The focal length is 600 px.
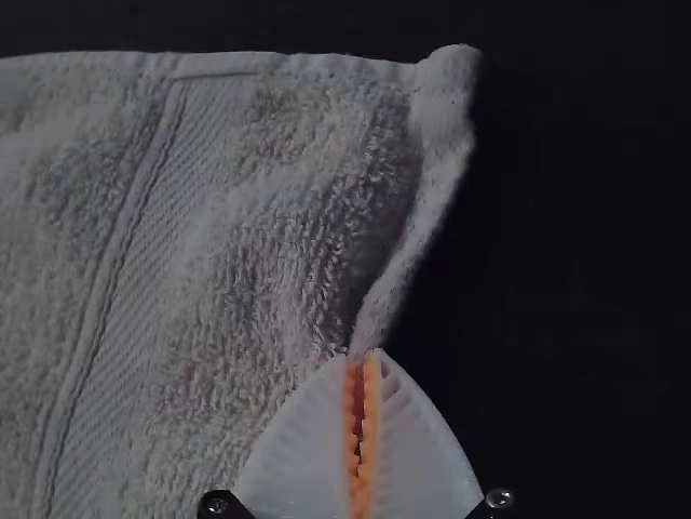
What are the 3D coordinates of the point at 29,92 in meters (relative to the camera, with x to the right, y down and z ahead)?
(-0.113, -0.063, 0.168)

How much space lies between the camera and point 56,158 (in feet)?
0.50

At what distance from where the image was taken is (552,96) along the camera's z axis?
0.446ft

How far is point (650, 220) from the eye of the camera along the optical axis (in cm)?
12.0

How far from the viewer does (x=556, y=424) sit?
0.368 ft

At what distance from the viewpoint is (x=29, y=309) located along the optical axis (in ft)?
0.46

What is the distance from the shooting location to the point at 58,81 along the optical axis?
0.551ft

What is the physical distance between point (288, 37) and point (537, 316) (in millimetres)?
101

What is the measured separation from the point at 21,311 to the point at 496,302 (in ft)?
0.40

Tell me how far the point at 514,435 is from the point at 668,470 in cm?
3.7

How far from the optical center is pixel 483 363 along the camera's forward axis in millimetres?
119

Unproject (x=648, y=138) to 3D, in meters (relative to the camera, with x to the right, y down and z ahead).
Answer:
(0.073, -0.033, 0.126)

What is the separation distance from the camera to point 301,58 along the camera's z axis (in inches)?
5.88

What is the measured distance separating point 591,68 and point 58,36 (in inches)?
7.13

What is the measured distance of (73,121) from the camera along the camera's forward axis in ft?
0.52

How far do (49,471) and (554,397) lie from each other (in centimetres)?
12.2

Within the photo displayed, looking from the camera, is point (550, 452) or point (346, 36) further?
point (346, 36)

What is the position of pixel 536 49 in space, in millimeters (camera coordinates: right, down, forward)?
(49, -59, 141)
